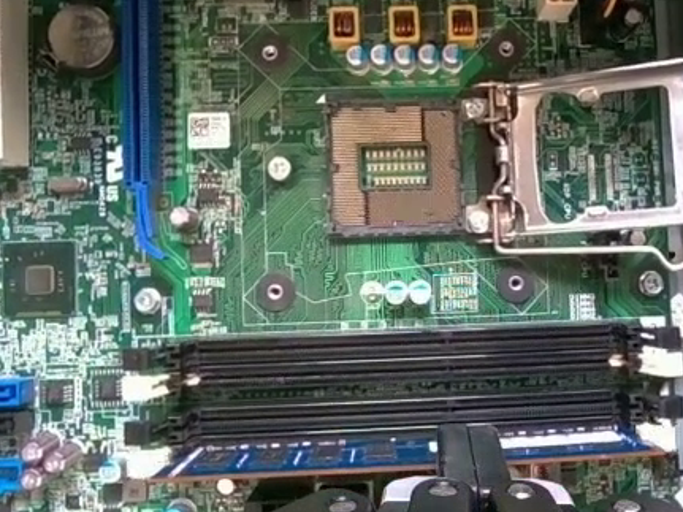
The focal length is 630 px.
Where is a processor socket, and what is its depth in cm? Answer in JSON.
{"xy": [396, 168], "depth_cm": 19.7}
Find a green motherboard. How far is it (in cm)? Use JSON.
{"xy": [278, 229], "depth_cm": 19.5}
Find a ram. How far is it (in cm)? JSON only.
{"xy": [311, 454], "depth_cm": 17.8}
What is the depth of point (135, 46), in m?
0.187
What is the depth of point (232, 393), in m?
0.187
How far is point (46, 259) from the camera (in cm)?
19.1
